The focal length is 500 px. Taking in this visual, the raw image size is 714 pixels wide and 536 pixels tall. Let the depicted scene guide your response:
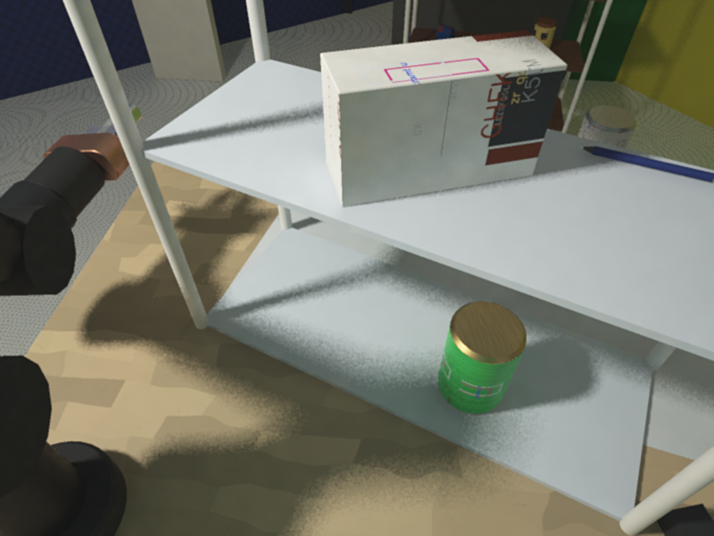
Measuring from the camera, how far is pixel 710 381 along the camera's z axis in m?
0.576

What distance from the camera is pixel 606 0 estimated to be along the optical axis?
5.801 ft

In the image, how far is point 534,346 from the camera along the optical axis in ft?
1.968

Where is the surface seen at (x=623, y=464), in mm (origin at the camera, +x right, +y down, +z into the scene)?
(270, 199, 504)

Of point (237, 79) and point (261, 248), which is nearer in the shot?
point (237, 79)

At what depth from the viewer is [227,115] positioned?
47.5cm

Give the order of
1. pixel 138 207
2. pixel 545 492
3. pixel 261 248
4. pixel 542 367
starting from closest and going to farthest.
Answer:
pixel 545 492
pixel 542 367
pixel 261 248
pixel 138 207

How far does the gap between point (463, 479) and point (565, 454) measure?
109 millimetres

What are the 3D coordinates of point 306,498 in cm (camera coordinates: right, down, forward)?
(-5.0, 22.6, 49.0)

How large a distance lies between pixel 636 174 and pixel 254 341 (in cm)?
43.8

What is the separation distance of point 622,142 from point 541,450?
49.5 centimetres

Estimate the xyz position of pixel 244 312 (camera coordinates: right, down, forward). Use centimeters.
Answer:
(-14.4, 5.6, 63.5)

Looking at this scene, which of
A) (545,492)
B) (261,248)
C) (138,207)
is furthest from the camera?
(138,207)

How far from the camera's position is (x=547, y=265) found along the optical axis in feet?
1.123

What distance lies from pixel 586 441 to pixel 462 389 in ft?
0.473

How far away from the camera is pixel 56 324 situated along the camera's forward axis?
2.072 feet

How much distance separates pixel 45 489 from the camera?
0.399 metres

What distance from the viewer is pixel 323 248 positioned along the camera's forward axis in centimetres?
71.2

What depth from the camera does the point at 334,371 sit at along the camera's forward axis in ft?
1.893

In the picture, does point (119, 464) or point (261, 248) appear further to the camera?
point (261, 248)

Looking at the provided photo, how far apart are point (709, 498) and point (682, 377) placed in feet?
0.451

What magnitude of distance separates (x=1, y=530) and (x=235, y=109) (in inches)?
15.99

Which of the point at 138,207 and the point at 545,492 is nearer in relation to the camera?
the point at 545,492
